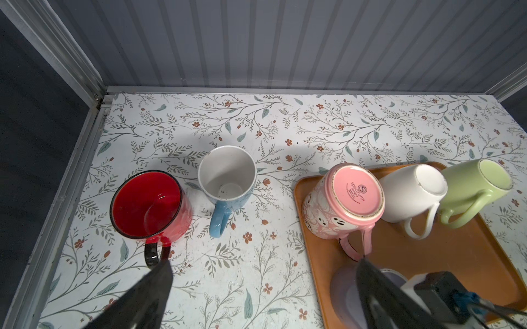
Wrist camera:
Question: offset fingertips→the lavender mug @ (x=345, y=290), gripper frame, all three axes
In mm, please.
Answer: About 118 mm right, 184 mm down and 97 mm forward.

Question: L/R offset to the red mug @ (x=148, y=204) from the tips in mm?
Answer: 194 mm left, more or less.

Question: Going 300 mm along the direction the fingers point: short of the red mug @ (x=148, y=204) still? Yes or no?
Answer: no

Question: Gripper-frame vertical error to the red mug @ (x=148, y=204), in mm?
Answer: For the arm to point straight at the red mug @ (x=148, y=204), its up/down shift in the end effector's frame is 110 mm down.

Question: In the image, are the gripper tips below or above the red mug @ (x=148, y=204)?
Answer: The gripper tips appear below the red mug @ (x=148, y=204) in the image.

